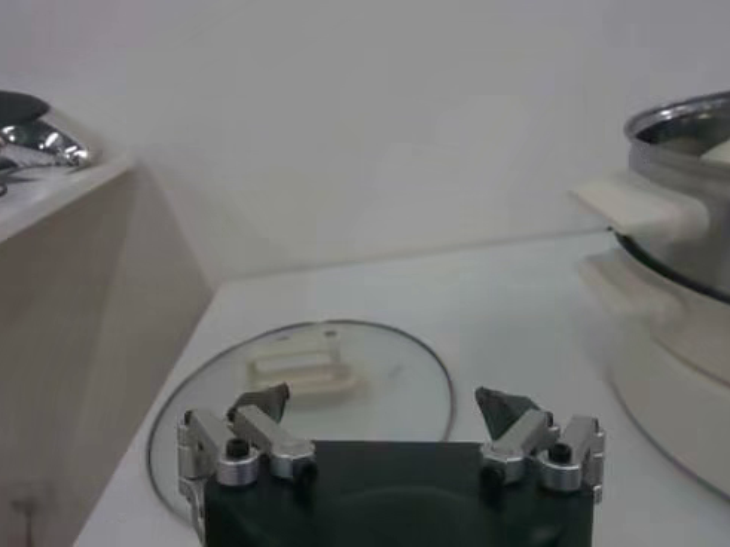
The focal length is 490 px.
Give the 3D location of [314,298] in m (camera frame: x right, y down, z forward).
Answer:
(-0.066, 0.032, 0.643)

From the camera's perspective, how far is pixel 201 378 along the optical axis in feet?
1.697

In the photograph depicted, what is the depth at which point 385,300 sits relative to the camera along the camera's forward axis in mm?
611

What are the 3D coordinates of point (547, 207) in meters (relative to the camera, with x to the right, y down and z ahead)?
(0.257, -0.093, 0.685)

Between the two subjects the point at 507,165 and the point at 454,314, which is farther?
the point at 507,165

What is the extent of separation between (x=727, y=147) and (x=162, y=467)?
516 mm

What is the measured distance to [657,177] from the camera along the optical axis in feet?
0.933

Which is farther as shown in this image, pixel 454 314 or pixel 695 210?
pixel 454 314

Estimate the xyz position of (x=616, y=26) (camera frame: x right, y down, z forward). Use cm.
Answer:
(30.0, -29.5, 57.9)

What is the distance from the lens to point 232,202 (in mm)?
684

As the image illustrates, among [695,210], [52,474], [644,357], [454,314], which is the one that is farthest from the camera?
[52,474]

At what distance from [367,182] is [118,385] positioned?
1.824ft

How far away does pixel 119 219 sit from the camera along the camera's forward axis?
27.40 inches

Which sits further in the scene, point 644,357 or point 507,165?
point 507,165

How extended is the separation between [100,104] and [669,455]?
71.4 centimetres

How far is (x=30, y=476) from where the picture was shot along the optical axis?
3.061 feet

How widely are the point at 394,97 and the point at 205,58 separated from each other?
23.7 centimetres

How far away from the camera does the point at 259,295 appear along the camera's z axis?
0.675 m

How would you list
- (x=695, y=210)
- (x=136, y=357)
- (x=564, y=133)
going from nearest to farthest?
(x=695, y=210)
(x=564, y=133)
(x=136, y=357)

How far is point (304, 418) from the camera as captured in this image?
443mm

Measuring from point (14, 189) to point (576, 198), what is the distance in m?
0.547

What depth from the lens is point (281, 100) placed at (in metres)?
0.621

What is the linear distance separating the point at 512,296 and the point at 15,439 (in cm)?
91.7
